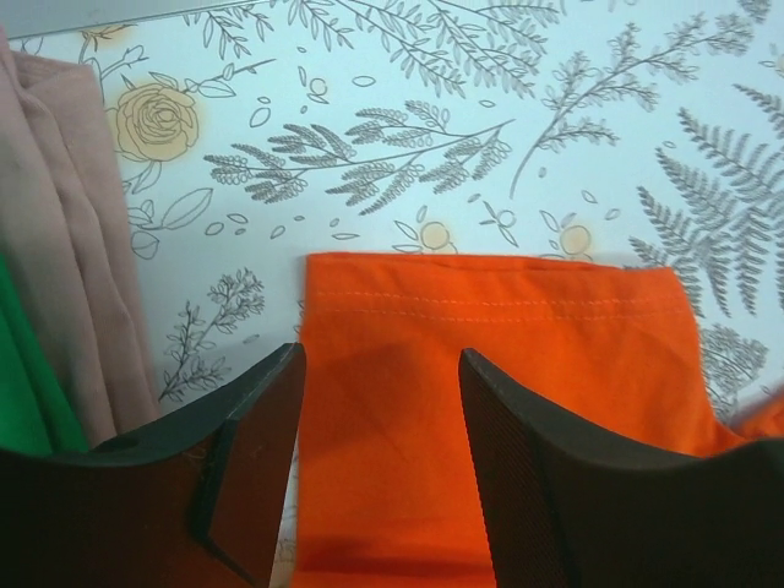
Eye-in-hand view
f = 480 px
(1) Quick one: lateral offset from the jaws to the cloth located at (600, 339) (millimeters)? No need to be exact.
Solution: 86 right
